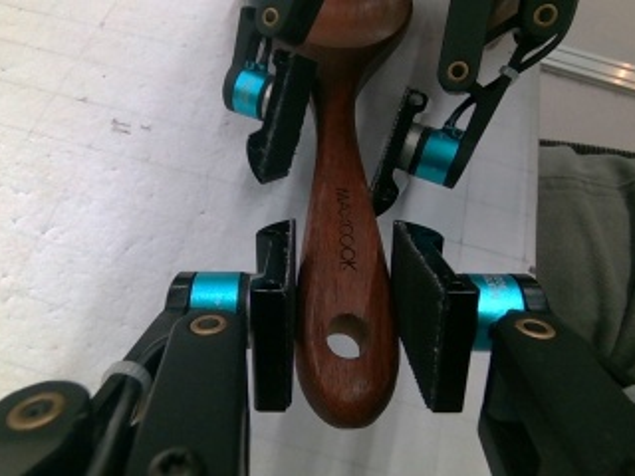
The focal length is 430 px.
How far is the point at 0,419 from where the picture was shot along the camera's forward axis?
1.95 inches

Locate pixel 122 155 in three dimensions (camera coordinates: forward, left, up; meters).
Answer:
(0.160, 0.074, 0.031)

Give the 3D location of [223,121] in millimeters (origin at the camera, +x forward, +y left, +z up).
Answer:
(170, 38, 46)

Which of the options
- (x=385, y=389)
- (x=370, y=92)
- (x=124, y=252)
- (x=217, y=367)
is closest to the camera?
(x=217, y=367)

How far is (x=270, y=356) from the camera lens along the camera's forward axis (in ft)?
0.24

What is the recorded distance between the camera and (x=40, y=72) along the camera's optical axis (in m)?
0.17

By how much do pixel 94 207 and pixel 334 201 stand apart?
0.10 metres

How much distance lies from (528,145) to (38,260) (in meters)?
0.19

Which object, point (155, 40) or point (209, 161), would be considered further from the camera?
point (155, 40)

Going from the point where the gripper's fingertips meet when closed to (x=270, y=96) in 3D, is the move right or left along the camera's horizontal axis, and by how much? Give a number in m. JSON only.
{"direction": "left", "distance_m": 0.020}

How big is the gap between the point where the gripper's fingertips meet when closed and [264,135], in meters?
0.05

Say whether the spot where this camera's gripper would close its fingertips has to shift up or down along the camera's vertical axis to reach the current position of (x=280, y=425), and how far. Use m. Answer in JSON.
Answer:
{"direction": "down", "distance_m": 0.049}

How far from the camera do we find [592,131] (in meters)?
1.02

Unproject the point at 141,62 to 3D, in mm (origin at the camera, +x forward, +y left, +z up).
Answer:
(179, 74, 74)

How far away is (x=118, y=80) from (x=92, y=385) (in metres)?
0.12

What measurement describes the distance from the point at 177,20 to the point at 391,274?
16.2cm

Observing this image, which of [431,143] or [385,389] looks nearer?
[385,389]

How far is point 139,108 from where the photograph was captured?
169mm

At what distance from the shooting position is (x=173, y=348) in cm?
6.0

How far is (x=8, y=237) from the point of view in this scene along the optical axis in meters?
0.14

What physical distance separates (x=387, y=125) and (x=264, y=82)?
0.203 ft

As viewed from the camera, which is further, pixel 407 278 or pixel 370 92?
pixel 370 92

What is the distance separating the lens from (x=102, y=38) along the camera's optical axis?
182mm

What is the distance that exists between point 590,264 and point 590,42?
114.9 cm

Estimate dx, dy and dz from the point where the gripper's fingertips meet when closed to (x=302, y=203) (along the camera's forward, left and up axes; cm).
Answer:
(4.5, 1.2, 2.0)

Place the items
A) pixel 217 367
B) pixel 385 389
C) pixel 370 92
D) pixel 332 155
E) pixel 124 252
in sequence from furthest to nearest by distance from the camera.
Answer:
pixel 370 92 > pixel 124 252 > pixel 332 155 > pixel 385 389 > pixel 217 367

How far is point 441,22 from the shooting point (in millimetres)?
203
